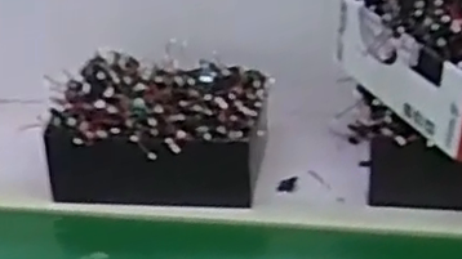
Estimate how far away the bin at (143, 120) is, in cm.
97.1
